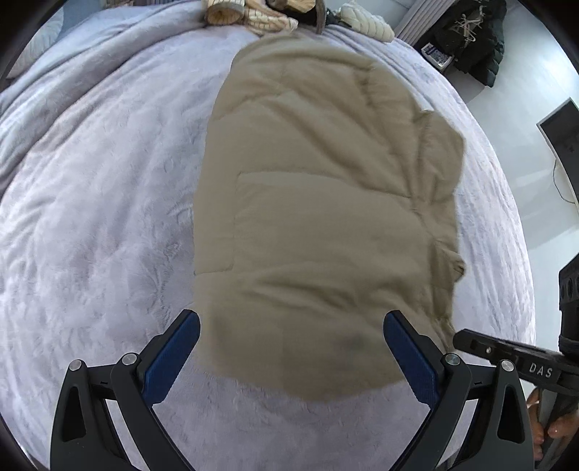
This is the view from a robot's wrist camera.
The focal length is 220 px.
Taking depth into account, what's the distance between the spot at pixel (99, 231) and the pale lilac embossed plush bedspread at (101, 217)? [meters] Estimated: 0.019 m.
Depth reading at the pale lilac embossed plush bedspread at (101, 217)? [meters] Somewhere near 0.191 m.
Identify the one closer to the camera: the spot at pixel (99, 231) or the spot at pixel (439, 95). It looks like the spot at pixel (99, 231) is nearer.
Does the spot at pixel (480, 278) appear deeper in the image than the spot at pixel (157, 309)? yes
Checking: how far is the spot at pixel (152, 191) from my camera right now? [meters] 0.213 m.
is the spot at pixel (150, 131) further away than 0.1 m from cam yes
